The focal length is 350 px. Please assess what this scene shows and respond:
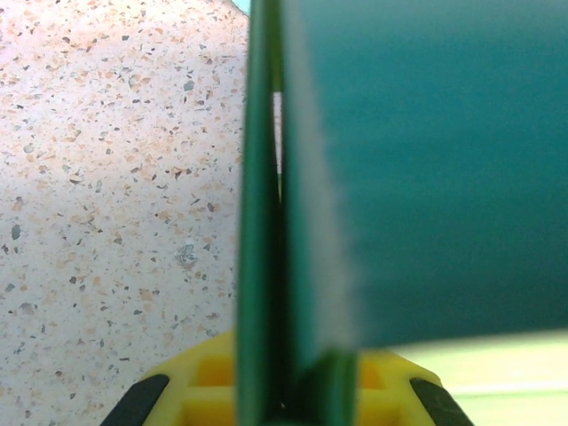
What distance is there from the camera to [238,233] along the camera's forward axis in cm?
12.4

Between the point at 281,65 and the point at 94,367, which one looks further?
the point at 281,65

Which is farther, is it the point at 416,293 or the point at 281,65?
the point at 281,65

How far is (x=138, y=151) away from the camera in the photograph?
13.4cm

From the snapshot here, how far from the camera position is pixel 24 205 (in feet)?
0.420

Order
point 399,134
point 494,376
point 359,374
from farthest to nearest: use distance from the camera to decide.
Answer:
point 399,134
point 494,376
point 359,374

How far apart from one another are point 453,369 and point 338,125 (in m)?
0.093

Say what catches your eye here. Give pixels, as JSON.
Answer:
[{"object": "green sheets", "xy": [266, 221]}]

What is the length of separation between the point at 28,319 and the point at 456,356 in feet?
0.467

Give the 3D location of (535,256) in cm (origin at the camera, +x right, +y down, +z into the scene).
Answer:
(8.5, 1.5, 11.5)

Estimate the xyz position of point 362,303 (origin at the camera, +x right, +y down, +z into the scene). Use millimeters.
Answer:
(24, 28, 106)

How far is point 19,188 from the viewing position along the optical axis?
0.130 metres

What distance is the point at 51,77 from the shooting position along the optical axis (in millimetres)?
144

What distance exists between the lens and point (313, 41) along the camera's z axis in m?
0.148

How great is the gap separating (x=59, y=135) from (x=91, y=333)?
0.257 ft

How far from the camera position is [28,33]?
0.495ft

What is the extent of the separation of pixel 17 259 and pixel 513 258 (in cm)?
17.2

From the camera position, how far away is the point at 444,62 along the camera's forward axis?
0.145 meters
